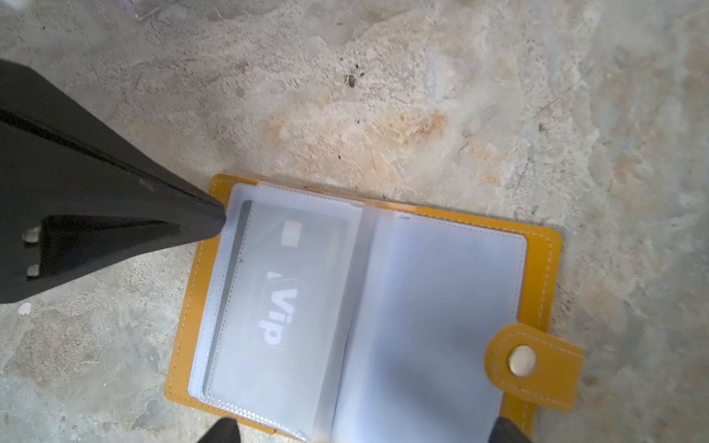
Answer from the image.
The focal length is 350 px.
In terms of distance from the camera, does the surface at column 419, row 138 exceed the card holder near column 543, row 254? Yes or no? Yes.
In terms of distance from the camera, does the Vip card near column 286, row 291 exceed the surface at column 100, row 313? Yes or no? No.
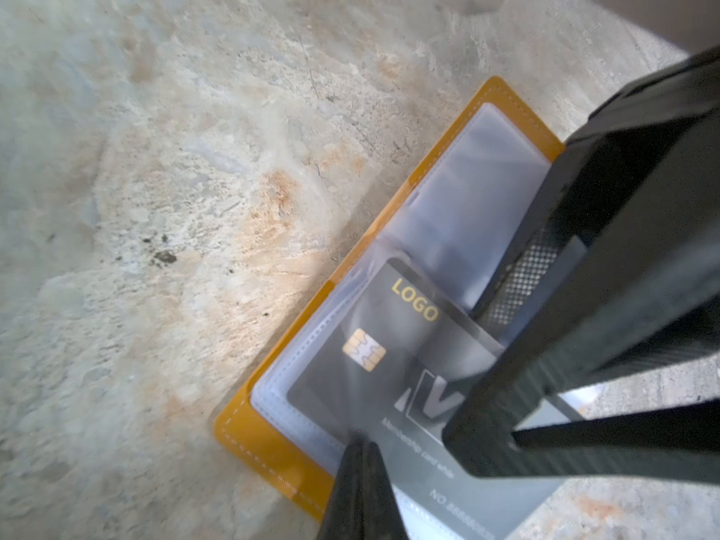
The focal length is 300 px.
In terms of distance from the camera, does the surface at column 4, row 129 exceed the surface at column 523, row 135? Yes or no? No.
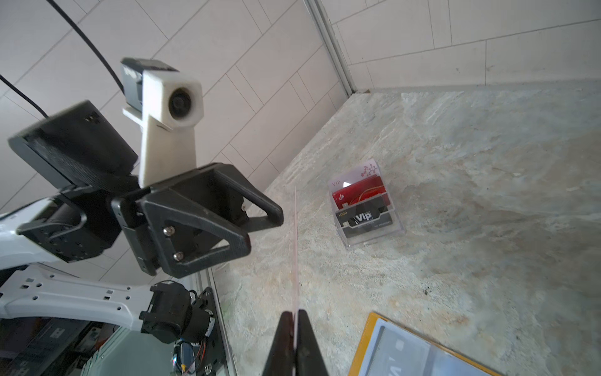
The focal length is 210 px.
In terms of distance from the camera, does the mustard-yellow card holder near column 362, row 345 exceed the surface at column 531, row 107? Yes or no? No.
